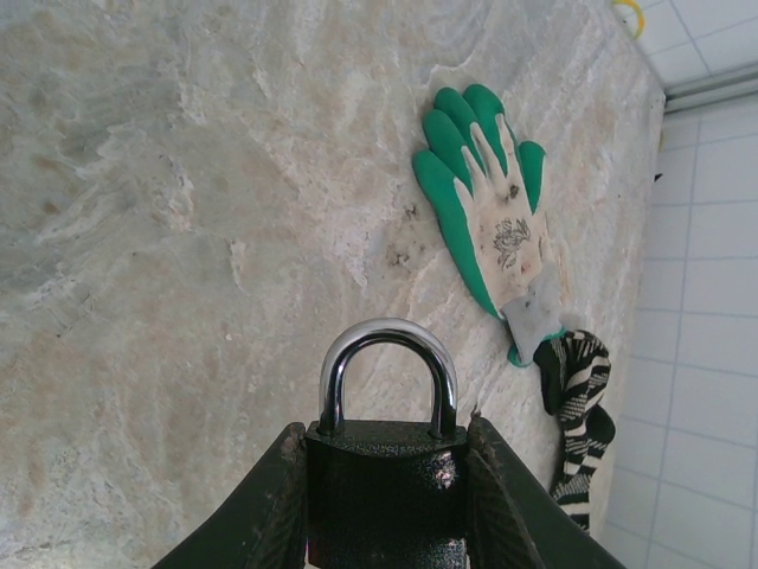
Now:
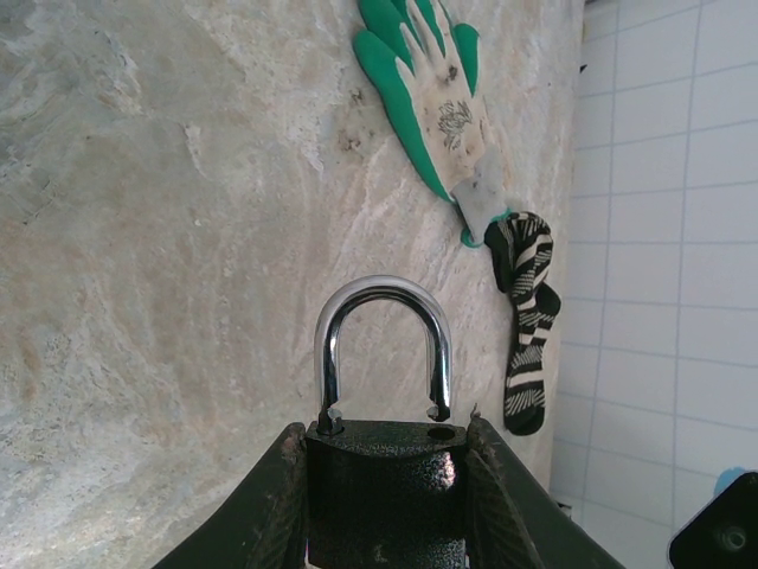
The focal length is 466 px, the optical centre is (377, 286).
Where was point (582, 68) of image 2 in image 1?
[656, 176]
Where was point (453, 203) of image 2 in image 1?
[501, 320]
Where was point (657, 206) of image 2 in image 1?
[736, 333]
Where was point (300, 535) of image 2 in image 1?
on the gripper
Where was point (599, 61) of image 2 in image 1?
[677, 171]
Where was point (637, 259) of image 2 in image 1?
[709, 387]
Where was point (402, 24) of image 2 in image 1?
[463, 147]
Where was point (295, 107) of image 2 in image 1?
[345, 223]
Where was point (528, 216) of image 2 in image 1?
[585, 336]
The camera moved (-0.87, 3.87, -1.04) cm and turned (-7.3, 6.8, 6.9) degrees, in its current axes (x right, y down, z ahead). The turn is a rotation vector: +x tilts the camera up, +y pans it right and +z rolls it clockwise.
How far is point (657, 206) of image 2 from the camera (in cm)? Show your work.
In image 1: (736, 333)
Lens distortion: small
Without the rotation = (736, 333) rotated by (7.3, -6.8, -6.9) degrees = (655, 235)
Disparity in y = 235 - 206 = 29 px
Pixels from centre = 235 - 286 = -51 px
Depth = (focal length * move down - pixels from centre * move ahead) / disparity = (466 * 3.87 - (-51) * (-1.04)) / 29 = (1803.42 - 53.04) / 29 = 1750.38 / 29 = 60.4 cm
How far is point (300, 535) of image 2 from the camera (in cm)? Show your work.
In image 1: it moves with the camera, so can't triangulate
Depth by eye: about 8.6 cm
